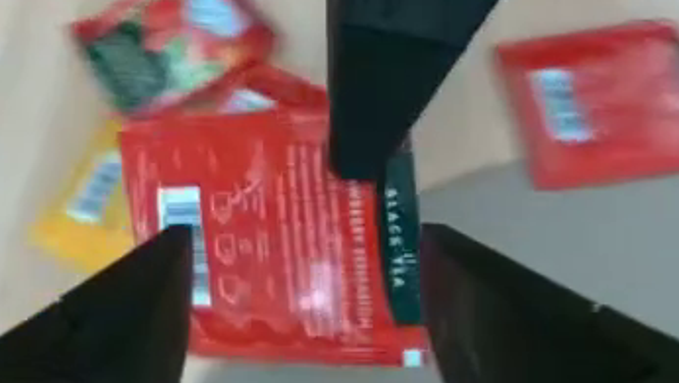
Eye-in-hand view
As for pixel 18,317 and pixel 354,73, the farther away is pixel 18,317.
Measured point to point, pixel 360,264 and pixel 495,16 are 17.0 centimeters apart.
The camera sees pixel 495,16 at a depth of 27.6 centimeters.
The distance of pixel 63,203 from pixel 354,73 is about 15.6 centimeters.
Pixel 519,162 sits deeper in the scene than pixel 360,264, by 11.0 centimeters.
